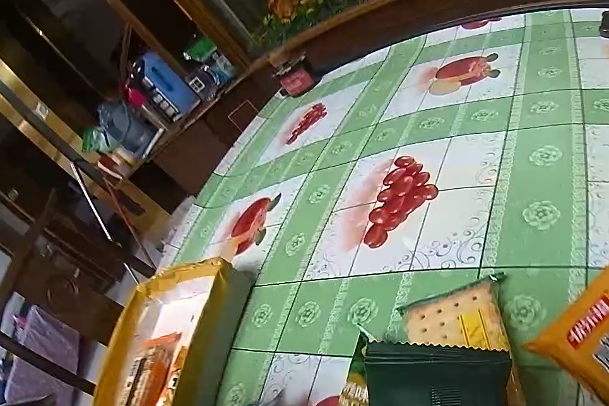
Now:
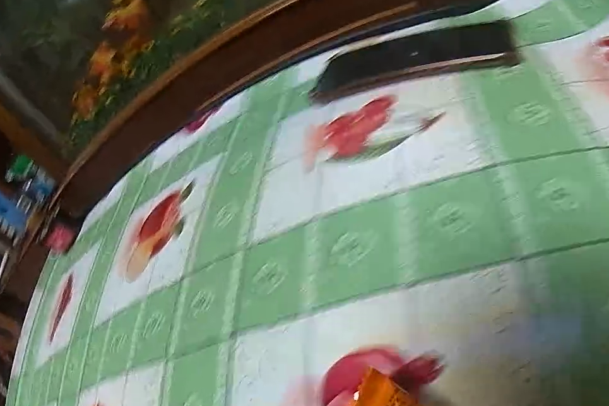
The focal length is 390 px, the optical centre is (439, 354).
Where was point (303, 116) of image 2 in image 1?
[594, 39]
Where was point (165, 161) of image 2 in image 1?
[444, 42]
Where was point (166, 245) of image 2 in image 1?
[482, 81]
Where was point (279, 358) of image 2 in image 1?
out of view
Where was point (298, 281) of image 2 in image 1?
out of view
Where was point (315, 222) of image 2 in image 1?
out of view
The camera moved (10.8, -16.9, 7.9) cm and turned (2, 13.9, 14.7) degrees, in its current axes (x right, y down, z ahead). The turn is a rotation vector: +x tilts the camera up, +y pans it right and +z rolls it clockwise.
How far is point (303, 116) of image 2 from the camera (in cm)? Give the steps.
Same point in image 1: (594, 39)
Lens distortion: too large to triangulate
Depth ≈ 24.6 cm
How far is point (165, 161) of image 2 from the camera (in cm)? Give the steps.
Same point in image 1: (444, 42)
Lens distortion: too large to triangulate
Depth ≈ 30.7 cm
